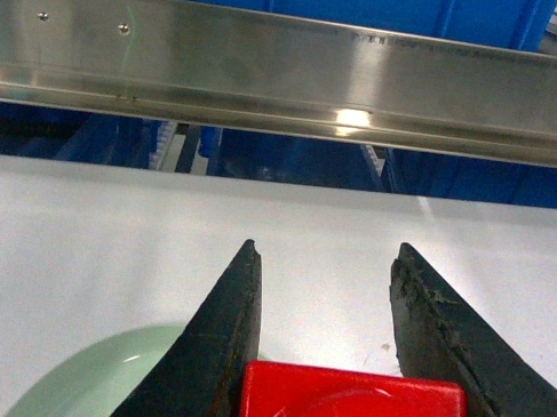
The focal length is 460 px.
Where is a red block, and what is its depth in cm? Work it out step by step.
Location: (278, 389)
Edge pixels: (244, 389), (461, 389)
Span in the image = 461 − 244 = 217 px
Physical span ≈ 3.2 cm
Depth = focal length × physical span ÷ span in the image = 460 × 3.2 ÷ 217 = 6.8 cm
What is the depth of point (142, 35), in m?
0.336
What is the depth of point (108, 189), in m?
0.424
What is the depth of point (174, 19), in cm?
33.0
